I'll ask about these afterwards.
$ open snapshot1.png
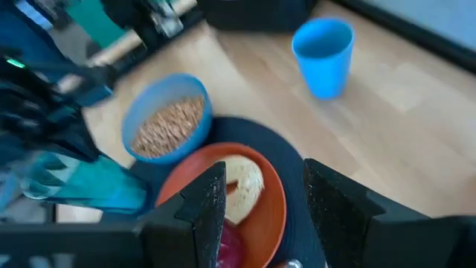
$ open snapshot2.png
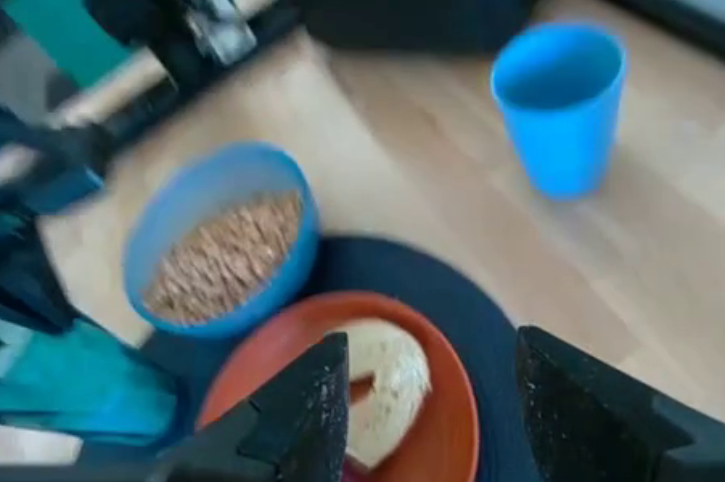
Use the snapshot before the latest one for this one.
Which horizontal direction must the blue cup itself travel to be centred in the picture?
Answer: Left
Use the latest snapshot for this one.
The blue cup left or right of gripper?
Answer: Right
